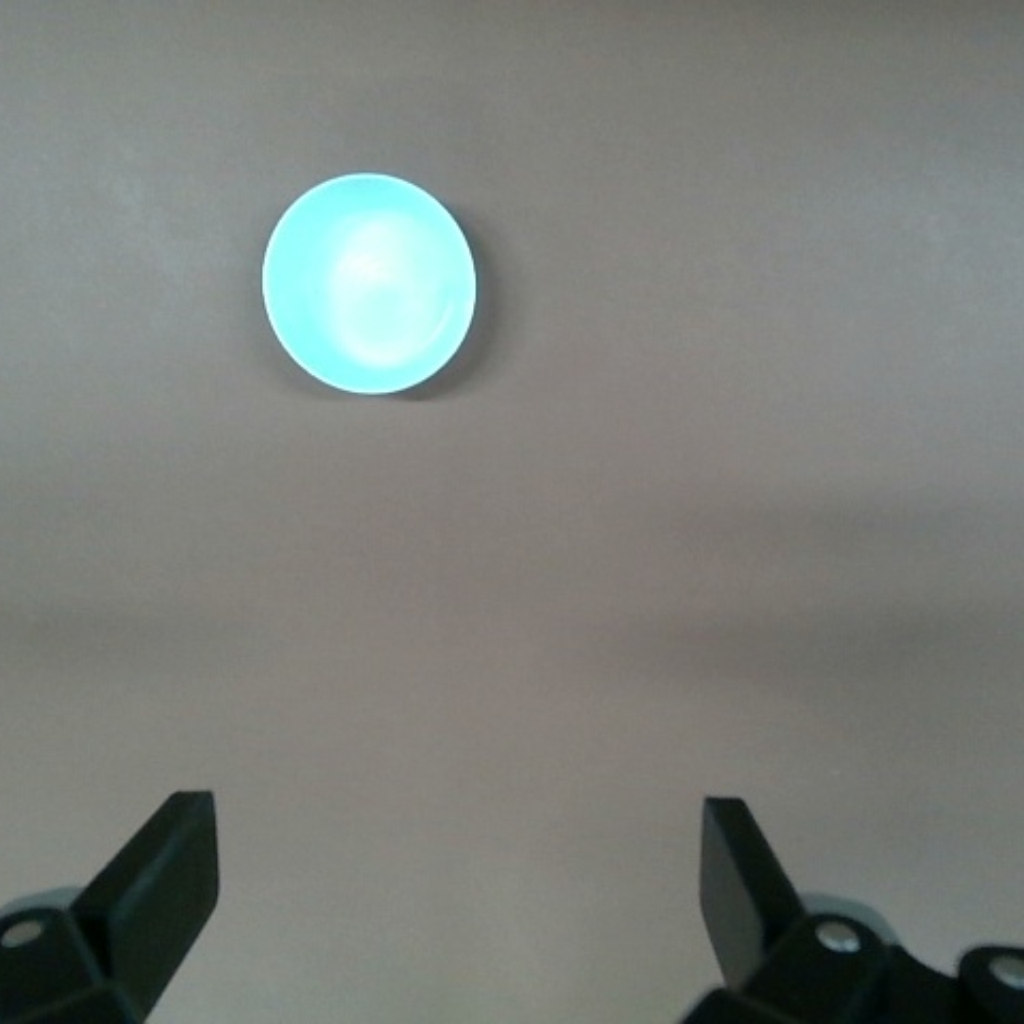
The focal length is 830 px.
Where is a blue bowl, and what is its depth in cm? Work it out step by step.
Pixel: (370, 286)
Endpoints: (369, 173), (369, 393)
Apparent span = 393 - 173 = 220 px
True span: about 12.2 cm
Depth = focal length * true span / apparent span = 830 * 12.2 / 220 = 46.0 cm
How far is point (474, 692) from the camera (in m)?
0.554
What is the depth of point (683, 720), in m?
0.558
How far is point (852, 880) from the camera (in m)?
0.581
